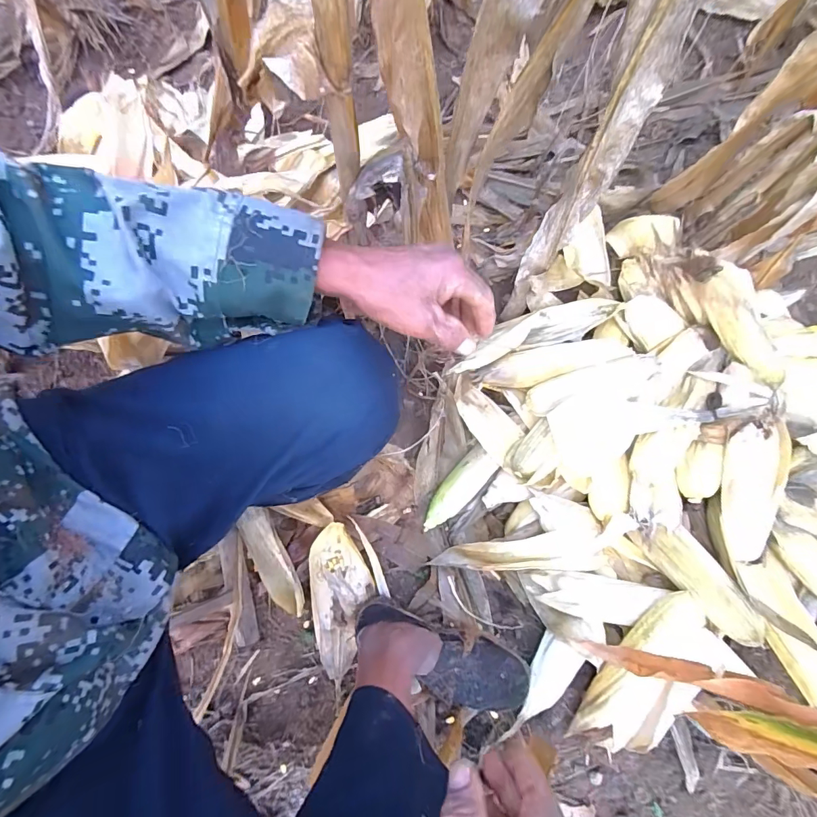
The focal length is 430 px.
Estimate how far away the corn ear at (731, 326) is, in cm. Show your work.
Opposite edges: (709, 256), (771, 387)
Real span ≈ 22.3 cm
Span in pixels = √((771 − 709)² + (387 − 256)²) = 145 px
Depth = focal length × real span ÷ span in pixels = 430 × 22.3 ÷ 145 = 66.1 cm
